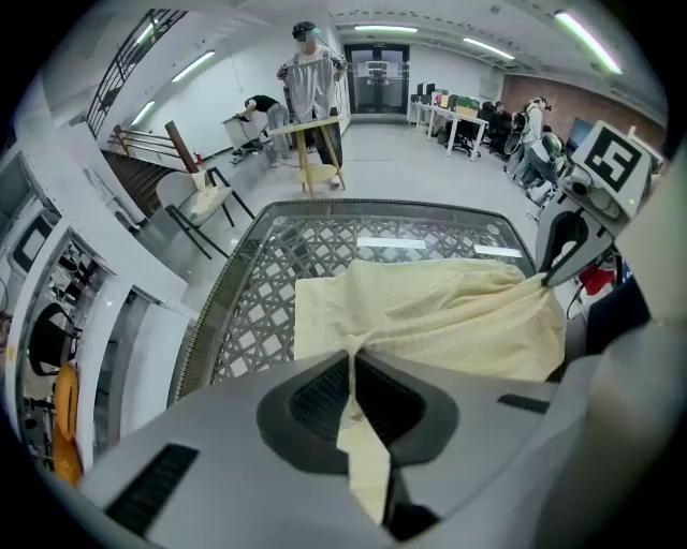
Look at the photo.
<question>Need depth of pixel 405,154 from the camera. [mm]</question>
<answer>2188 mm.</answer>
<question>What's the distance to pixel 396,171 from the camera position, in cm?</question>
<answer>186.3 cm.</answer>
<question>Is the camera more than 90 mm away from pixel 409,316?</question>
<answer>Yes.</answer>
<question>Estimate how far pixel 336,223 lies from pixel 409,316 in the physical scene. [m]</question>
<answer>0.237 m.</answer>
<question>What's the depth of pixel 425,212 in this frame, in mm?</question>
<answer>326 mm.</answer>
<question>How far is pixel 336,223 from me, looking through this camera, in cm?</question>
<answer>33.0 cm.</answer>
